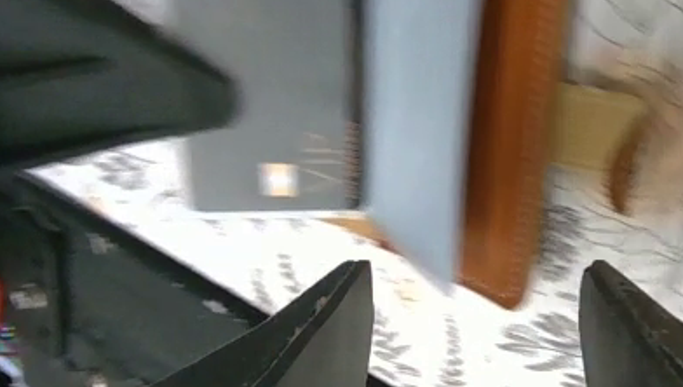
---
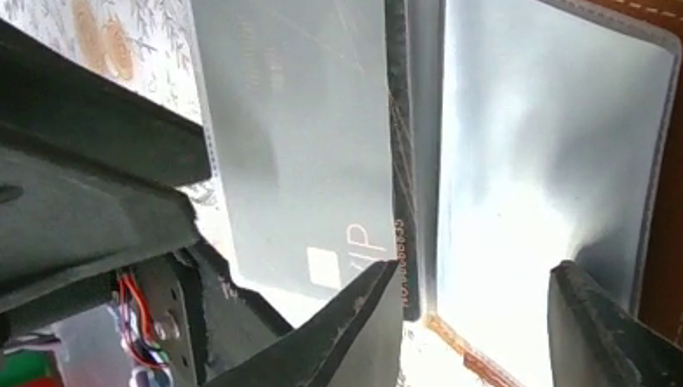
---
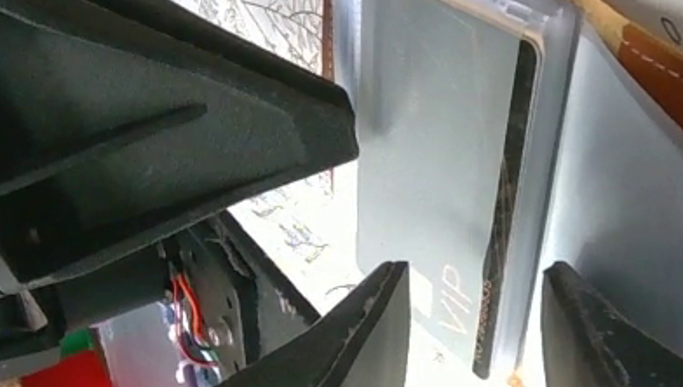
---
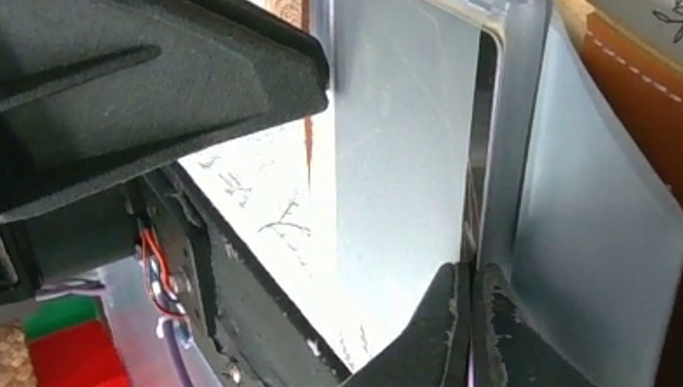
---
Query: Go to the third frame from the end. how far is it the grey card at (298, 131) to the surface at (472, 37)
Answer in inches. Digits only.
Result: 1.9
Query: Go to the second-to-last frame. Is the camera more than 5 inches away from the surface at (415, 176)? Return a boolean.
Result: true
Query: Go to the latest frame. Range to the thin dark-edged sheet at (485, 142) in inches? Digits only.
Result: 5.2
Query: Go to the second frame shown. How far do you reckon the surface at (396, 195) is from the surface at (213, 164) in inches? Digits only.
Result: 2.0
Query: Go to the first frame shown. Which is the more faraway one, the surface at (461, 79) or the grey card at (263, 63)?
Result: grey card at (263, 63)
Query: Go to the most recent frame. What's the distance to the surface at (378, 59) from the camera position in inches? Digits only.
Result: 6.3
